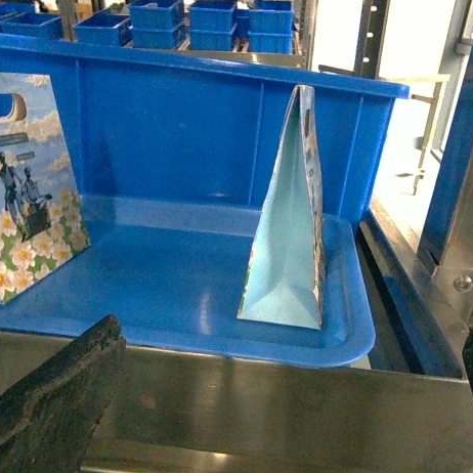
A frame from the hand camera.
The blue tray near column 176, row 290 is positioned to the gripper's left.
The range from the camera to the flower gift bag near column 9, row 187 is 30.4 cm.
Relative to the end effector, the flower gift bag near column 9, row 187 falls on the left.
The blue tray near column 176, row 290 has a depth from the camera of 32.7 cm.
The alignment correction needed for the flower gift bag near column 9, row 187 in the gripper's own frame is 19.5 cm to the left and 5.1 cm down.
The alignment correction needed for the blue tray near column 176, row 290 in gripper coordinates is 7.4 cm to the left and 13.1 cm down.
